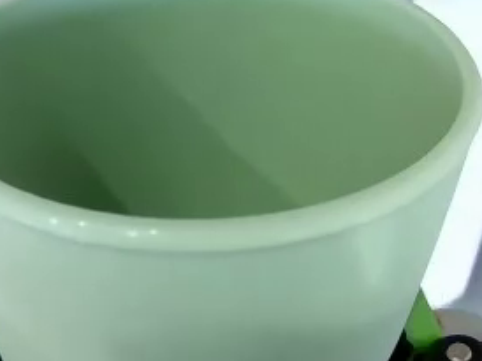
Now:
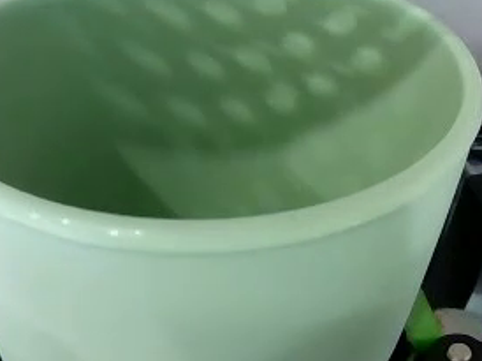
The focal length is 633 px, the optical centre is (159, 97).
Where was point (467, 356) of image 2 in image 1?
on the gripper
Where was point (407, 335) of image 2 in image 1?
on the gripper
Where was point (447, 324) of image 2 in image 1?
on the gripper
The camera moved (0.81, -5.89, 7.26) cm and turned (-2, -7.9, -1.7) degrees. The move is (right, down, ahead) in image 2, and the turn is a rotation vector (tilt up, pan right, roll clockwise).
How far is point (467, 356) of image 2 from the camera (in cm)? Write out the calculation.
In image 1: it moves with the camera, so can't triangulate
Depth by eye ≈ 9.5 cm
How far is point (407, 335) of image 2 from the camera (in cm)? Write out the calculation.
In image 1: it moves with the camera, so can't triangulate
Depth by eye ≈ 10.7 cm
